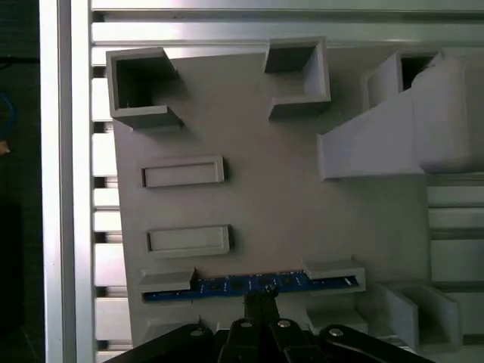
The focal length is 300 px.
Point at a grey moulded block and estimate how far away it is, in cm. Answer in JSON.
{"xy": [138, 72], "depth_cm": 18.9}
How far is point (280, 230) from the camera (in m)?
0.210
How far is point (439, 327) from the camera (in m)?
0.184
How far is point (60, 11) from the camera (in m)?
0.214
